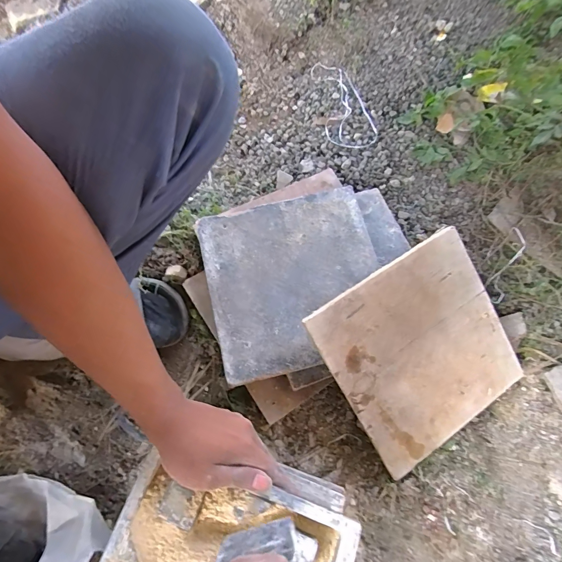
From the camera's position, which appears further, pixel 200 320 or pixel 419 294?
pixel 200 320

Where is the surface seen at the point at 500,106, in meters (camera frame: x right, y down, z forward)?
(0.384, -0.306, 0.609)

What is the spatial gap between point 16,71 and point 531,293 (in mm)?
665

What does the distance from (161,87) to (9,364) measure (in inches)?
19.56

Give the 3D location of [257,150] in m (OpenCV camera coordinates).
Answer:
(-0.043, -0.240, 0.641)

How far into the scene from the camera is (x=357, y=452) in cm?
48.6

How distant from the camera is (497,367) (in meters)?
0.489

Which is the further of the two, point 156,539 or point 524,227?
point 524,227

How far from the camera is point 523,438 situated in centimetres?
48.7

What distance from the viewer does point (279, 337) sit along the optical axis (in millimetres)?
469

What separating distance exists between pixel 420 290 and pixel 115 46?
0.405 meters

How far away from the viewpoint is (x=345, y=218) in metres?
0.523

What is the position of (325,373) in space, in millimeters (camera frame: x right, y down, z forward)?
(60, 125, 469)

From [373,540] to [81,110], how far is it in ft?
1.844

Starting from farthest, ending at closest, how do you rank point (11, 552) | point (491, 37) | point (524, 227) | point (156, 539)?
1. point (491, 37)
2. point (524, 227)
3. point (11, 552)
4. point (156, 539)

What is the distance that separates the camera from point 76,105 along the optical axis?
0.246 metres

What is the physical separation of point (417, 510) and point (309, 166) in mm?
547

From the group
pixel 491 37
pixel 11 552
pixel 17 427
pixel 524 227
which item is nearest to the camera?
pixel 11 552

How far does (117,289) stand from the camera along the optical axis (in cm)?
28.6

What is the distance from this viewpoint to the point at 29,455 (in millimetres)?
482

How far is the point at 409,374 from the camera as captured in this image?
0.456 metres

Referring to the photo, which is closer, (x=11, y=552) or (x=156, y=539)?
(x=156, y=539)

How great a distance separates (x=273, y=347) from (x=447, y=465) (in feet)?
0.953
